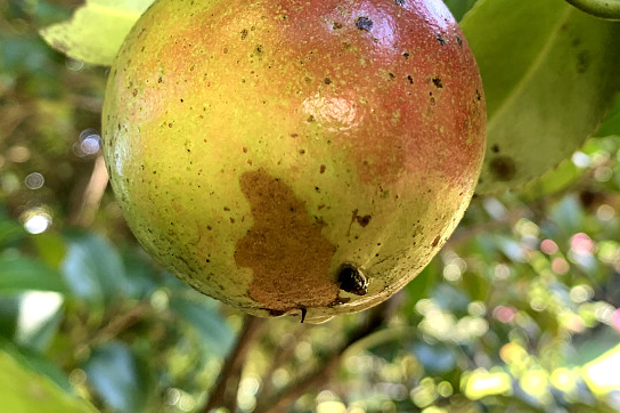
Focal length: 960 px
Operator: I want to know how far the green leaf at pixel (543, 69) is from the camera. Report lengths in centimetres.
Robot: Approx. 14.1 centimetres
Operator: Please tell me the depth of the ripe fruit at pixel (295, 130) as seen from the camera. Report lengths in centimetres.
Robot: Approx. 9.9 centimetres
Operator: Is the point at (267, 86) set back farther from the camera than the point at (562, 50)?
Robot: No
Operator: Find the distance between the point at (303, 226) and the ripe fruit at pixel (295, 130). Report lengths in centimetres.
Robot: Approx. 1.0 centimetres
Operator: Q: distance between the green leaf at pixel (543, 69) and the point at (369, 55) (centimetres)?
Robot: Approx. 4.9 centimetres
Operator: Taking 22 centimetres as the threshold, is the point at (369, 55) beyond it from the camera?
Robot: No
